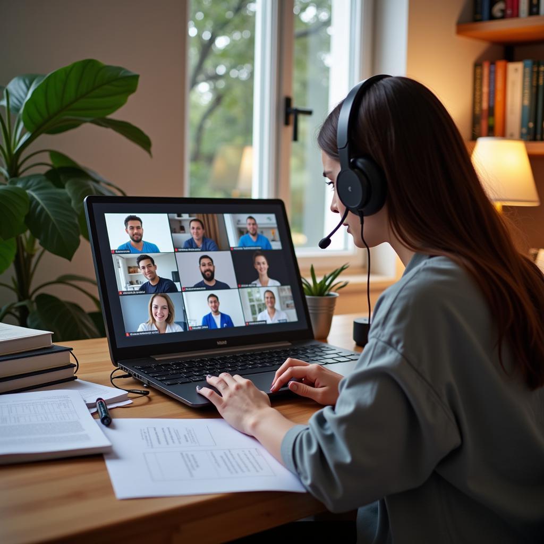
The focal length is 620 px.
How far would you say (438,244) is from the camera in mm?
743

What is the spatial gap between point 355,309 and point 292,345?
1.49 metres

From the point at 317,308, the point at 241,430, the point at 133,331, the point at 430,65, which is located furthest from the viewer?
the point at 430,65

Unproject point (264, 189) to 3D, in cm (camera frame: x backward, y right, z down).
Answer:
(-251, -3, -33)

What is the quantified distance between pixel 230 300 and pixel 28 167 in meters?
0.83

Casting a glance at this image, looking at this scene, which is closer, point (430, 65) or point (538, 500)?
point (538, 500)

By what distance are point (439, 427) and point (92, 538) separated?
35 centimetres

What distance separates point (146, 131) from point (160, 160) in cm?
10

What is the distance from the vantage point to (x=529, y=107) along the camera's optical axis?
8.88 feet

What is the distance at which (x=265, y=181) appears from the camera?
2510 millimetres

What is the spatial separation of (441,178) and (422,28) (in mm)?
2171

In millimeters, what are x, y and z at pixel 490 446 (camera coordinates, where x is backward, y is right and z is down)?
(-694, 244, 195)

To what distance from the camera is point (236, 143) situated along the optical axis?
99.0 inches

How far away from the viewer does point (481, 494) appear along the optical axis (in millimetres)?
670

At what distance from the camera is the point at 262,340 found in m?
1.20

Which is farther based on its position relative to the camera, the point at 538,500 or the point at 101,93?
the point at 101,93

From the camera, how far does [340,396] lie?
660 millimetres

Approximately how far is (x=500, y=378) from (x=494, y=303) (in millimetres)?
82

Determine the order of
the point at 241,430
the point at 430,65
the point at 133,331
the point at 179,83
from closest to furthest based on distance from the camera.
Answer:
the point at 241,430, the point at 133,331, the point at 179,83, the point at 430,65

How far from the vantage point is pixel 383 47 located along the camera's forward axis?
2740mm

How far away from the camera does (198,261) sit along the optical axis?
3.84ft

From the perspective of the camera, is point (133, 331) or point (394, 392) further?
point (133, 331)

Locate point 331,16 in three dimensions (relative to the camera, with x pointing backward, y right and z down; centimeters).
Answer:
(-271, 26, -112)
